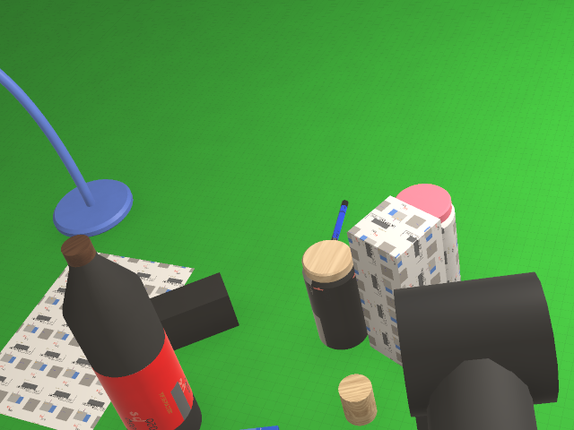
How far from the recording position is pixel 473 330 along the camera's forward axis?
1.767ft

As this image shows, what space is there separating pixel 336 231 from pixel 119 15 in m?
0.969

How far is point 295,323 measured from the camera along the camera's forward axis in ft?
3.585

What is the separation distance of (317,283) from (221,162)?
0.484 meters

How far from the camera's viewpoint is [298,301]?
1122 mm

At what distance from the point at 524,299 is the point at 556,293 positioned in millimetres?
536

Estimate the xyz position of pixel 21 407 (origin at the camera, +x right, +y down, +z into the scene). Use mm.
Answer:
(-349, 252, 1079)

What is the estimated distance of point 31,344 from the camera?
45.72 inches

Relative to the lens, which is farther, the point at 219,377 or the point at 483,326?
the point at 219,377

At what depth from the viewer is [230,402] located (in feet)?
3.340

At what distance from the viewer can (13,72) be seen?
70.61 inches

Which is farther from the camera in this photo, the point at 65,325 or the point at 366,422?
the point at 65,325

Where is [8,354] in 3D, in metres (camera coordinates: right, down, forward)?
(-0.391, 0.196, 1.156)

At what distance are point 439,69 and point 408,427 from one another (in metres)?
0.746

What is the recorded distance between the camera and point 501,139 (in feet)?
4.242

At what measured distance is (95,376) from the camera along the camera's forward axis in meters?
1.093

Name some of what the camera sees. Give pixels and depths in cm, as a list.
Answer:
- cylinder [358,399]: 92.7 cm
- jar [334,294]: 96.9 cm
